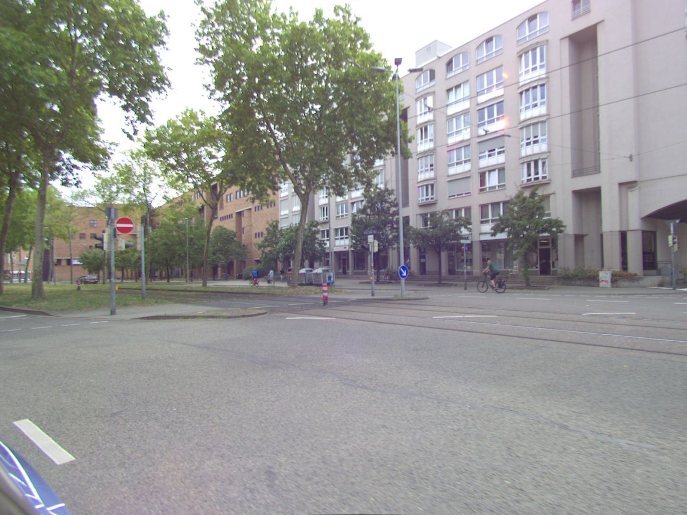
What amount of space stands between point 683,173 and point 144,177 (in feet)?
147

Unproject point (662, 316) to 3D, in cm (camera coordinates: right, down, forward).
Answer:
(857, 155, 1116)

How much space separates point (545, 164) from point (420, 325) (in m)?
25.2

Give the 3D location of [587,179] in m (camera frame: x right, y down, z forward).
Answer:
(16.72, -5.21, 28.65)

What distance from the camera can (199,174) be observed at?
39.4 m

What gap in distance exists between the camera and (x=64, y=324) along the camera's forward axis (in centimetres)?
1415

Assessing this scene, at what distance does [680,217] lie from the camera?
29.2 meters

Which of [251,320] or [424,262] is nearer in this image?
[251,320]

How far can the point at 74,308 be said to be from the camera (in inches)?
697

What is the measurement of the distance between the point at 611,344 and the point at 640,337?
1.07 meters

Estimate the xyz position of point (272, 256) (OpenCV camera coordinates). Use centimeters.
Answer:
(-891, -8, 5487)

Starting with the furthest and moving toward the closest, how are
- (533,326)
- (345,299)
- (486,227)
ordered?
(486,227), (345,299), (533,326)

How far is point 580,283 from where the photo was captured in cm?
2781

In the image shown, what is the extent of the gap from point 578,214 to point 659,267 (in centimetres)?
606

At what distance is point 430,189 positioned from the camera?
1582 inches

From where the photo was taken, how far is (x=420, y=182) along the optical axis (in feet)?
135

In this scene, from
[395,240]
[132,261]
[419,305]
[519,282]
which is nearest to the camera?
[419,305]

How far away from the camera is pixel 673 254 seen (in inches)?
1157

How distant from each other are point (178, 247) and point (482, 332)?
59.0 metres

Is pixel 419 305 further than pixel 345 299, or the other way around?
pixel 345 299

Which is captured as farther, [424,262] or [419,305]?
[424,262]

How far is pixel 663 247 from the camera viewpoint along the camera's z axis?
28.3m

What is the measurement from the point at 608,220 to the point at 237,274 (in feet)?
213
